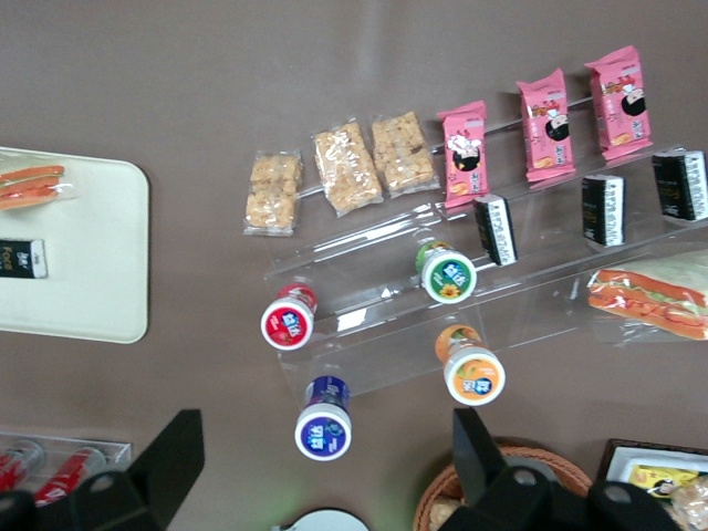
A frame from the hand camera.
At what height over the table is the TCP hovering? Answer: around 18.1 inches
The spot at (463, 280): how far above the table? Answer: around 6.5 inches
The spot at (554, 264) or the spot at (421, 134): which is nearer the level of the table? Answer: the spot at (554, 264)
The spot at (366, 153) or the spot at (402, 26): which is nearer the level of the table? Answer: the spot at (402, 26)
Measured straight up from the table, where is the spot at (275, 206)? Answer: around 2.0 inches
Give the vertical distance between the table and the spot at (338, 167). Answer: around 1.2 inches
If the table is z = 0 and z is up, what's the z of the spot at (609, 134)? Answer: around 2.5 inches
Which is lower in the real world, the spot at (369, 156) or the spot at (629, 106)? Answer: the spot at (369, 156)
